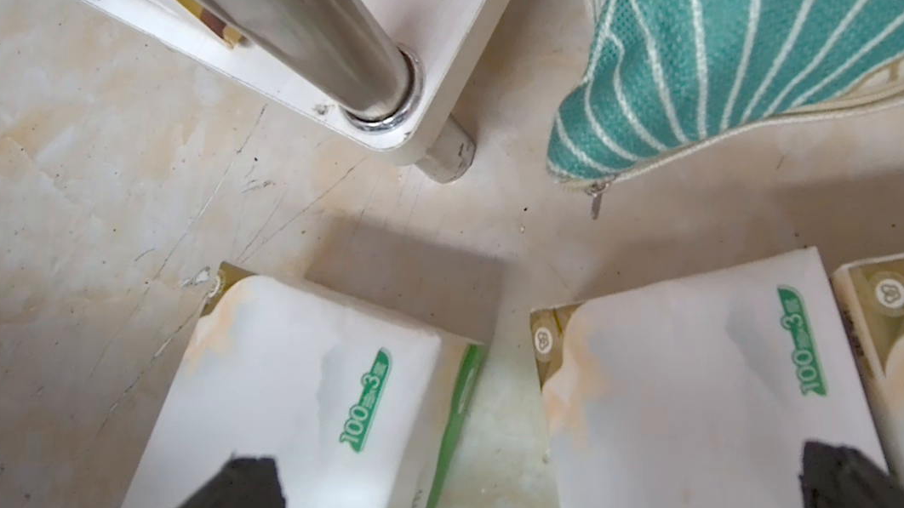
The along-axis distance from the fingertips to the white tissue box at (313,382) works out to 7.0 centimetres.
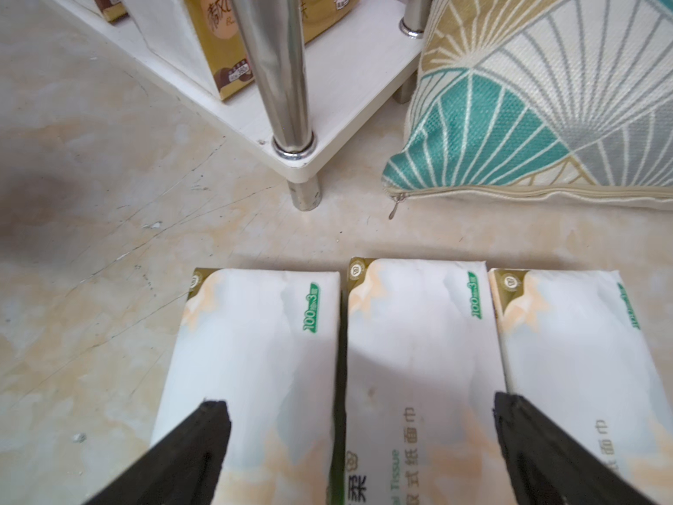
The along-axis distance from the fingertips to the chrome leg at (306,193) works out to 16.8 centimetres.
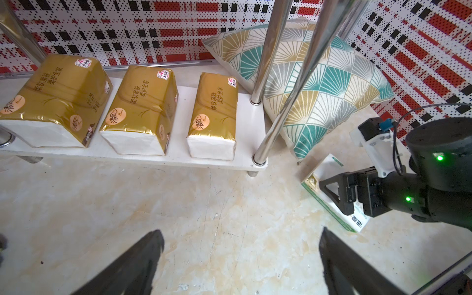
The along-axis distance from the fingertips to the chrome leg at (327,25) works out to 9.8 centimetres.
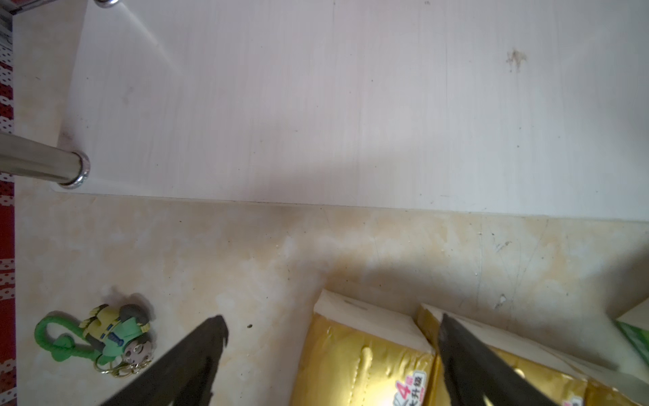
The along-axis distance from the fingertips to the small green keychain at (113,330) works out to 7.9 centimetres.
